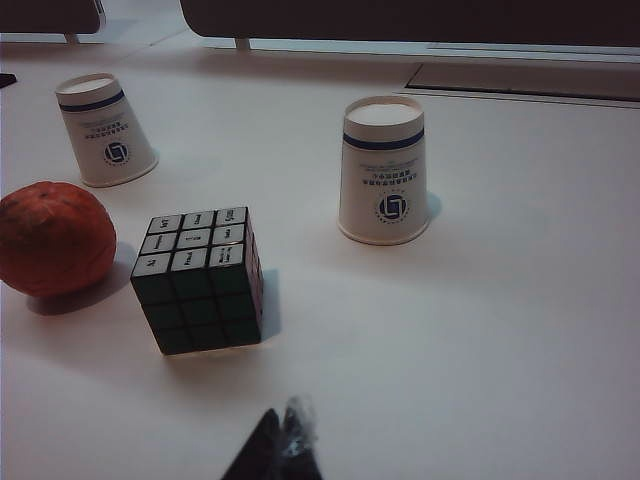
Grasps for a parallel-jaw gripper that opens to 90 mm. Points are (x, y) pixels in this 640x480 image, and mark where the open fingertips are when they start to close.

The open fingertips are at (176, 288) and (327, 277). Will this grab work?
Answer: No

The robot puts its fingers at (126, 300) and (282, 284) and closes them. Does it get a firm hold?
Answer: Yes

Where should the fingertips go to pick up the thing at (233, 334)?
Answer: [[130, 290], [281, 263]]

